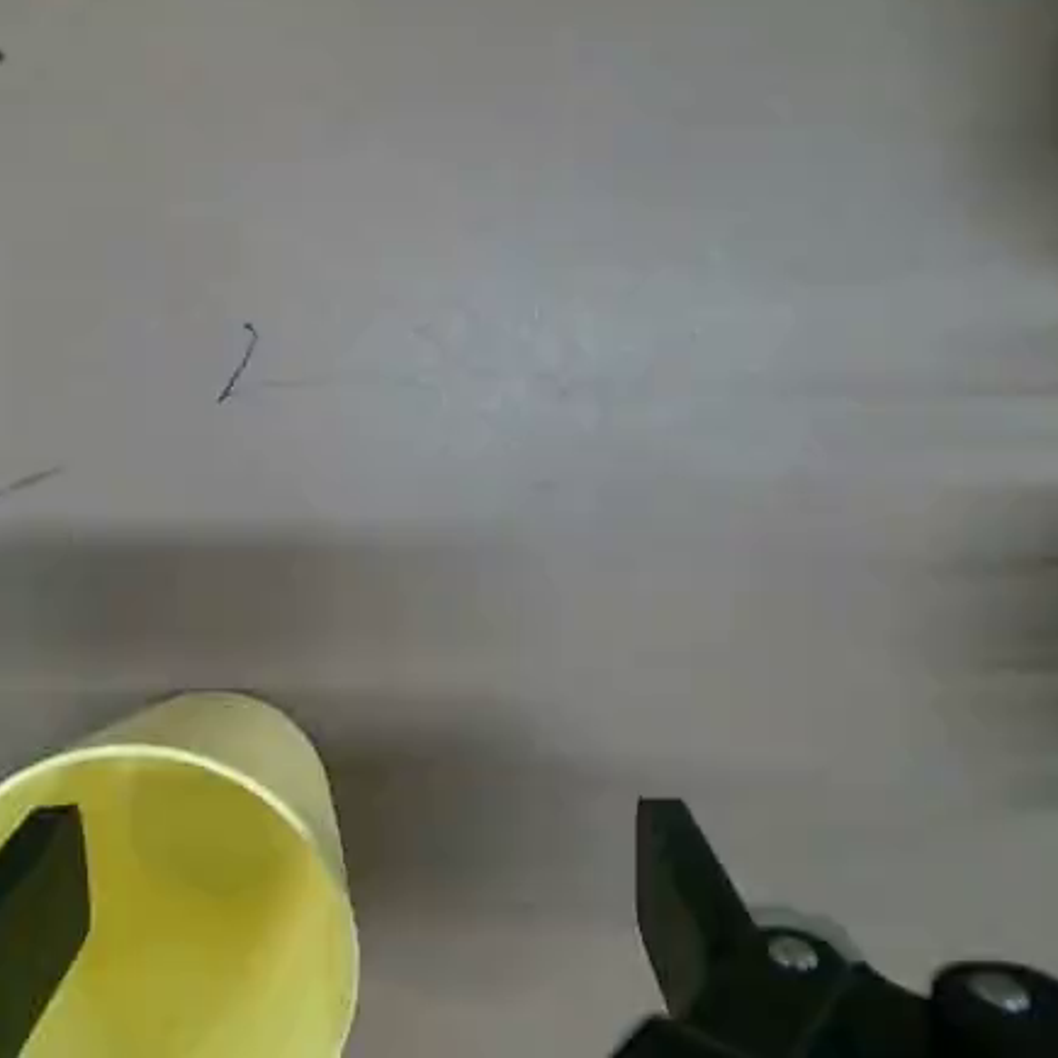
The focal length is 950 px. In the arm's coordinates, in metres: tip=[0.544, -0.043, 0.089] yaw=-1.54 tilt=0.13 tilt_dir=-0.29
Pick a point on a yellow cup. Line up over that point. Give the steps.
Yellow cup: at (220, 949)
Spot straight below the gripper: (375, 697)
Error right in the image ≈ -0.036 m
Error up in the image ≈ -0.053 m
Image right, in the arm's axes = (cos(yaw), sin(yaw)) = (cos(-1.54), sin(-1.54)) = (0.031, -1.000)
Image up, in the arm's axes = (-sin(yaw), cos(yaw)) = (1.000, 0.031)
Move = error right × image right + error up × image up = -0.036 × (0.031, -1.000) + (-0.053) × (1.000, 0.031) = (-0.054, 0.034) m
New position = tip + move = (0.544, -0.043) + (-0.054, 0.034) = (0.490, -0.009) m
Length of the move = √((-0.054)² + 0.034²) = 0.064 m
Lined up already (within 0.02 m)? 0.064 ≥ 0.02, so no
